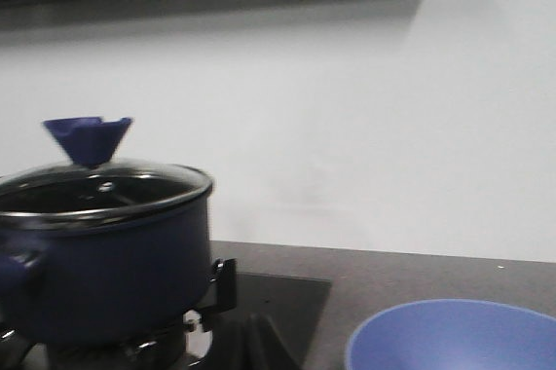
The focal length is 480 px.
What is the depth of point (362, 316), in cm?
45.2
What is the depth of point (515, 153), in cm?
52.1
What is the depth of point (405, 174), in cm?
56.3
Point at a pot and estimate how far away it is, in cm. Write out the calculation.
Location: (95, 257)
Opposite edges: (71, 344), (73, 119)
Size in the image = √((73 - 71)² + (344 - 119)²) = 225 px
Physical size ≈ 14.9 cm
Depth = focal length · physical size / size in the image = 480 · 14.9 / 225 = 31.8 cm
